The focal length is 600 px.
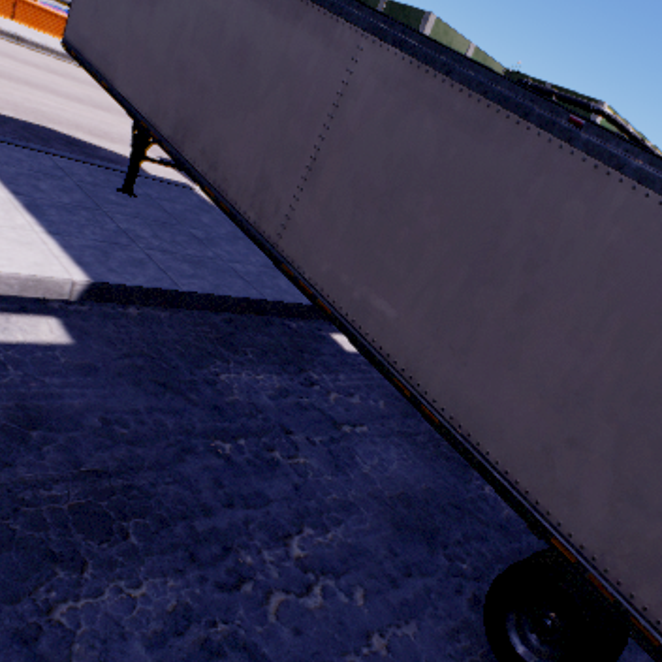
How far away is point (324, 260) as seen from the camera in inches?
262

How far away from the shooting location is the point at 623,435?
4.15m

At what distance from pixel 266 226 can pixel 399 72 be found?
2.40 metres

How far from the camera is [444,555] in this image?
5888 mm

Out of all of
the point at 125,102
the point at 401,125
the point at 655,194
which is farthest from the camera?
the point at 125,102

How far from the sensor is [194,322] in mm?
8182

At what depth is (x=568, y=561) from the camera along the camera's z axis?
437 cm

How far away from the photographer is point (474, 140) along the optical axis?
17.3 ft

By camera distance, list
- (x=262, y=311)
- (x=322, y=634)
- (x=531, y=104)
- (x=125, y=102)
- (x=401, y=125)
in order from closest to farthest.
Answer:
(x=322, y=634)
(x=531, y=104)
(x=401, y=125)
(x=262, y=311)
(x=125, y=102)

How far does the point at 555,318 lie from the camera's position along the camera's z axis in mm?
4604

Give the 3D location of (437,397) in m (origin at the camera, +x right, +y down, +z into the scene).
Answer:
(1.00, 0.62, 5.44)

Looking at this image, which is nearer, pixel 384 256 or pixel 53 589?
pixel 53 589

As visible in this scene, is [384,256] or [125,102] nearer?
[384,256]

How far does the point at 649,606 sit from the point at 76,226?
7727 millimetres

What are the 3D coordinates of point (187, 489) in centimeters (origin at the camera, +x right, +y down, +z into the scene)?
(-121, 140, 539)

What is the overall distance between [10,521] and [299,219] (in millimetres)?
4074

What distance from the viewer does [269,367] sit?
7.92 m

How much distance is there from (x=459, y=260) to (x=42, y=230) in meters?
5.15

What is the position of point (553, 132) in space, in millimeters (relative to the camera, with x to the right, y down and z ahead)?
(1790, -1572, 4699)

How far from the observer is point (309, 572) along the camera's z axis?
503 centimetres

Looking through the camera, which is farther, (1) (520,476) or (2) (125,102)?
(2) (125,102)

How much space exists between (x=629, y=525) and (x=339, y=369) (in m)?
5.11

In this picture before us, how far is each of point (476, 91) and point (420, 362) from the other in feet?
8.00
